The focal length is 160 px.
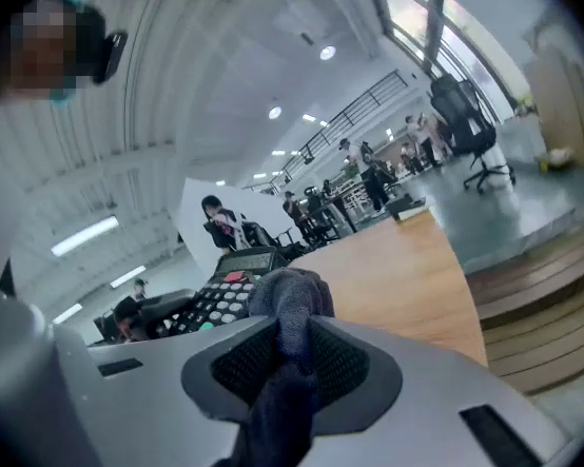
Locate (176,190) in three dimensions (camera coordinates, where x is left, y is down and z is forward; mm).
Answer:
(2075, -791, 2470)

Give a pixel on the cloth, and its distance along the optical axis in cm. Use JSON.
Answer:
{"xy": [290, 328], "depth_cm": 9.3}

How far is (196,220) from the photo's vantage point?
341.8 cm

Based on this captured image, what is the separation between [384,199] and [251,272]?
321.9cm

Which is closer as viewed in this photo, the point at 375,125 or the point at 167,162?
the point at 167,162

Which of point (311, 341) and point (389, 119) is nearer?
point (311, 341)

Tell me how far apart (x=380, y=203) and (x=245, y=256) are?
3.114 meters

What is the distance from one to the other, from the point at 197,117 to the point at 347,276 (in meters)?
2.252

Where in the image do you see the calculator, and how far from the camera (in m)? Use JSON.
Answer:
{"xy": [221, 291], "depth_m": 0.178}

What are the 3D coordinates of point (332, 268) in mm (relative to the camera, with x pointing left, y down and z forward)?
(-165, 141, 624)

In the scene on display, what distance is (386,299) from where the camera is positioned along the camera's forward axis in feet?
0.903

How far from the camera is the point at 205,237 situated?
11.224 feet

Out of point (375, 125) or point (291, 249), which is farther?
point (375, 125)

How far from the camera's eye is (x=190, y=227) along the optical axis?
327.6 cm

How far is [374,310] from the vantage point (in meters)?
0.270

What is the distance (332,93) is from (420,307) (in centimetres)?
681.8

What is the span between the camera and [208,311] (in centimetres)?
15.5

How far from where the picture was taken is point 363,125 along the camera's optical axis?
4.763 meters

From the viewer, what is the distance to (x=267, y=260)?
7.68 inches
